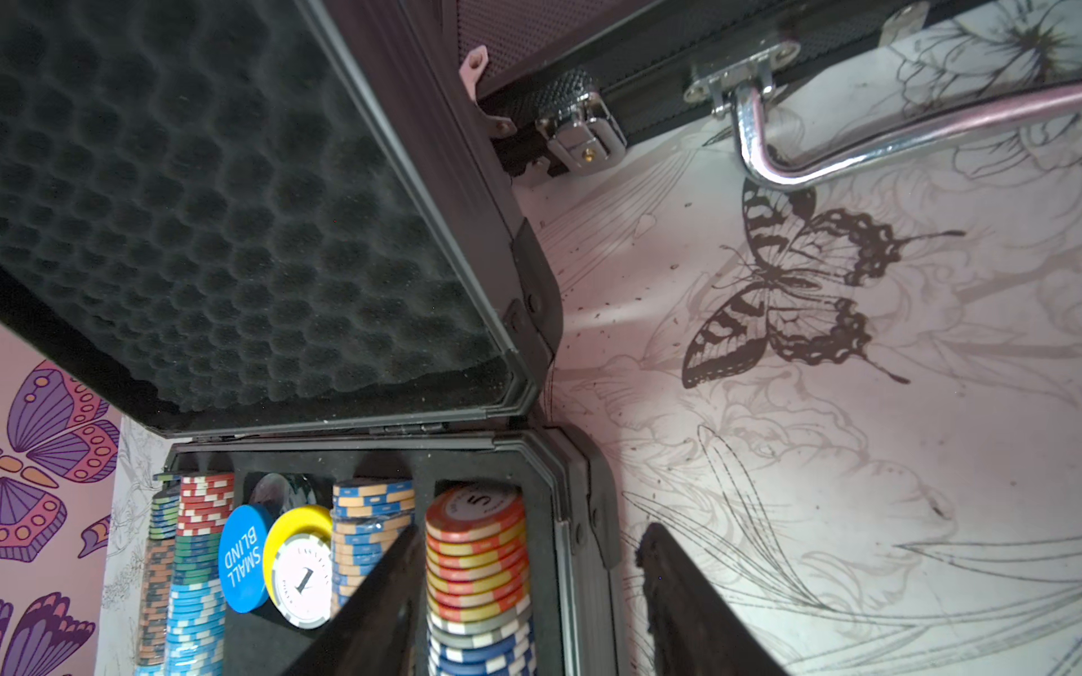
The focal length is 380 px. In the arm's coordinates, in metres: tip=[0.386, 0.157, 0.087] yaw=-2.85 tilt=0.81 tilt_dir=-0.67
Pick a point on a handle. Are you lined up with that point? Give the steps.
Handle: pixel (786, 177)
Spot straight below the gripper: (586, 515)
Offset right in the image: about 0.064 m
Offset up in the image: about 0.107 m
Image right, in the arm's axes = (cos(yaw), sin(yaw)) = (cos(-2.85), sin(-2.85)) = (-0.958, -0.287)
Image up, in the arm's axes = (-sin(yaw), cos(yaw)) = (0.287, -0.958)
Move = offset right * image right + offset up * image up = 0.064 * (-0.958, -0.287) + 0.107 * (0.287, -0.958) = (-0.031, -0.121) m
New position = tip + move = (0.386, 0.157) + (-0.031, -0.121) = (0.355, 0.036) m
Length of the move = sqrt((-0.031)^2 + (-0.121)^2) = 0.125 m
Lined up (within 0.02 m)? 0.125 >= 0.02, so no
